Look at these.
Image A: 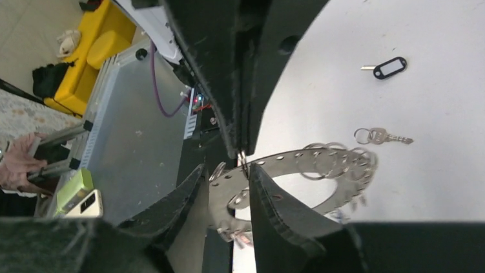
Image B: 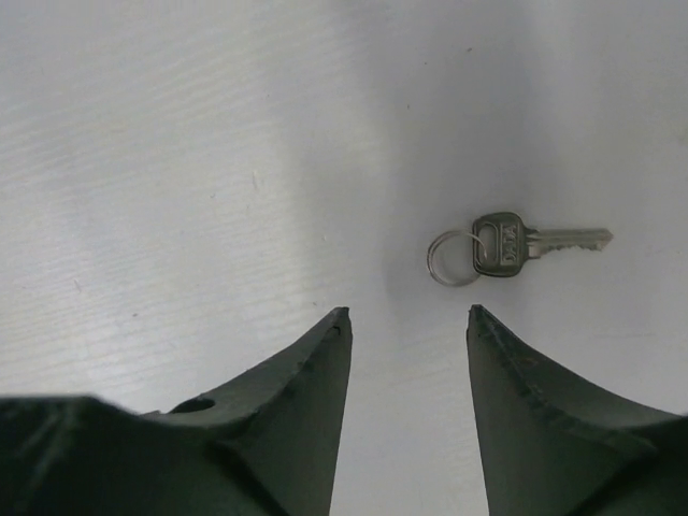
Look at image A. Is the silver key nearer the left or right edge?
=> right
